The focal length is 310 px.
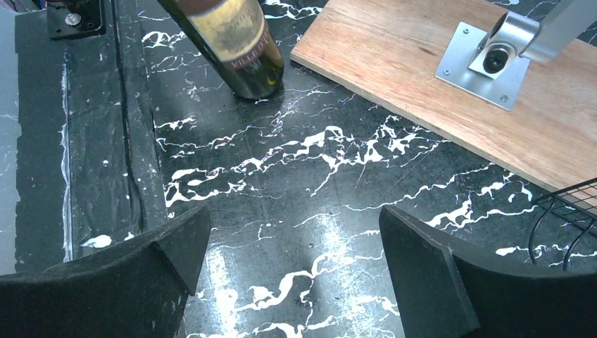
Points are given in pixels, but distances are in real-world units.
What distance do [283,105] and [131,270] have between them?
318mm

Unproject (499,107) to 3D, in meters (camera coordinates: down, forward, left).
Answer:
(-0.078, 0.365, -0.242)

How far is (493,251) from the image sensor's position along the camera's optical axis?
1.067ft

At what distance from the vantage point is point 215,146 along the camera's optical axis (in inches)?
14.11

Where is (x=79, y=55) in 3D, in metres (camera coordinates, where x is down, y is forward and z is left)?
(-0.153, 0.395, 0.287)

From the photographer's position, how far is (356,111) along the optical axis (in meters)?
0.376

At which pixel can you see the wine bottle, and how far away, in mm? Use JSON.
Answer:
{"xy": [239, 42], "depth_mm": 284}

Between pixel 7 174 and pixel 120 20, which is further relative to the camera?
pixel 120 20

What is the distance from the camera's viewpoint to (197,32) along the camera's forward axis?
265mm

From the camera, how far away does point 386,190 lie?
0.345 metres

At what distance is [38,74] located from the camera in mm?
382

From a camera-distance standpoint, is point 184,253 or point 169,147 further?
point 169,147

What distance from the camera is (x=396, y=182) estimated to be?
0.348m

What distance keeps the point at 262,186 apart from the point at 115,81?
9.37 inches

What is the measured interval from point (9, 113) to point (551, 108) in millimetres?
657

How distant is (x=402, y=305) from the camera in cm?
11.9

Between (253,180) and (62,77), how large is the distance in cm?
28.2
